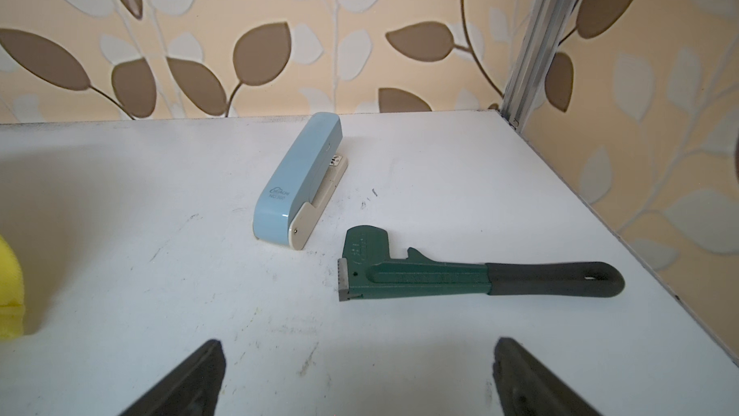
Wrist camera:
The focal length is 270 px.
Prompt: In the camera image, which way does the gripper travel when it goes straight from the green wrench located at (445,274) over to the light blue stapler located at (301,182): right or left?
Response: Left

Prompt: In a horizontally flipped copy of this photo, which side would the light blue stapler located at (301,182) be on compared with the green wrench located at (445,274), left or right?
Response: Right

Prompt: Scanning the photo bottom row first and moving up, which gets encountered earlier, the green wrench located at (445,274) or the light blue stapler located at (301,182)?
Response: The green wrench

